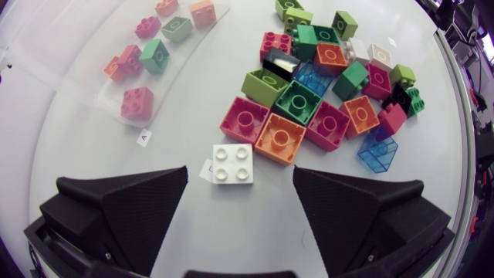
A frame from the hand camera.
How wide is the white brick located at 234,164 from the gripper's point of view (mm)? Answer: Looks like 32 millimetres.
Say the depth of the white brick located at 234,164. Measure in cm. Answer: 13 centimetres, roughly.
